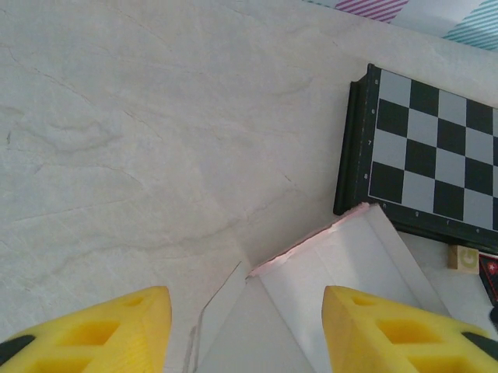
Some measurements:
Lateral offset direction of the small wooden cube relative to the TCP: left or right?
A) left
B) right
B
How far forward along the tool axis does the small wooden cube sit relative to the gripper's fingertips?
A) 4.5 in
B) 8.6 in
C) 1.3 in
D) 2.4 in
B
